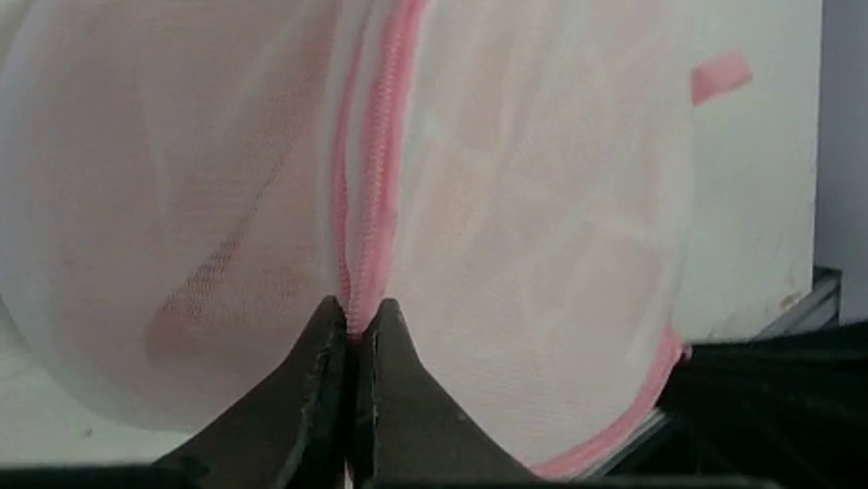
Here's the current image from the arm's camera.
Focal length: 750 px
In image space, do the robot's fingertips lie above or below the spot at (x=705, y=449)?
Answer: In the picture, the robot's fingertips are above the spot at (x=705, y=449).
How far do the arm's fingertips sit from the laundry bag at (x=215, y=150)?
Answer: About 71 mm from the laundry bag.
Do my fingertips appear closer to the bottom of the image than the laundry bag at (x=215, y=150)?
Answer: Yes.
